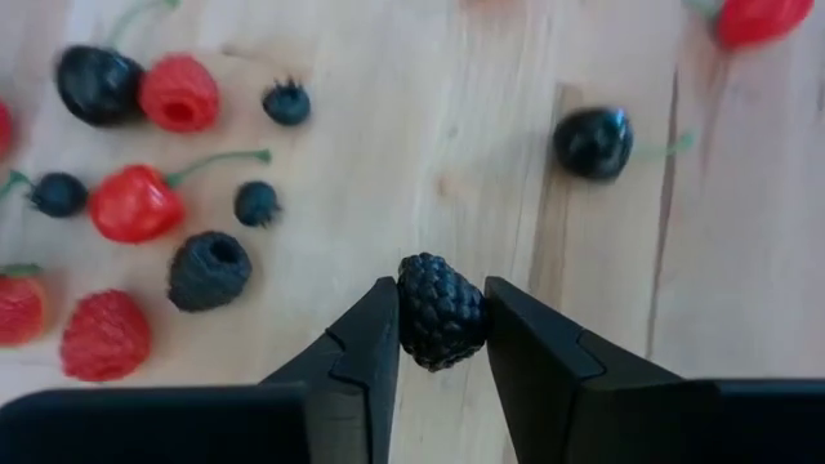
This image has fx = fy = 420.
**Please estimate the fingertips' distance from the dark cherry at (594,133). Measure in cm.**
7.1

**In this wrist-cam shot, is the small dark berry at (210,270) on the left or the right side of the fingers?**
left

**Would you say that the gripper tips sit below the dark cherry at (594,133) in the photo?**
yes

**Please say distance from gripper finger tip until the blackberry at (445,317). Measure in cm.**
1.3

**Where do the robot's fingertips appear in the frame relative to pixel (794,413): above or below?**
above

